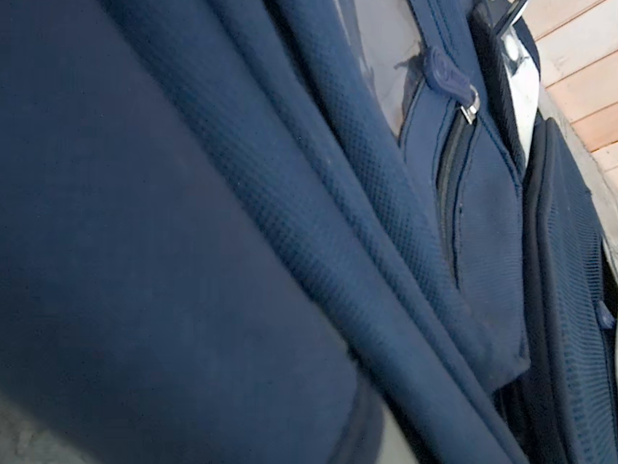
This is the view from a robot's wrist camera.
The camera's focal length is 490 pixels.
Of the two, the surface at (9, 433) and the surface at (605, 128), the farther is the surface at (605, 128).
Measured in 3D, the distance from the surface at (9, 433) to the surface at (605, 128) is 64.4 cm.
The image puts the surface at (576, 57) at a depth of 49.6 cm.
The image puts the surface at (560, 1) at a depth of 45.0 cm.
Taking depth into account, the surface at (560, 1) and the surface at (576, 57) are 7.3 cm apart.
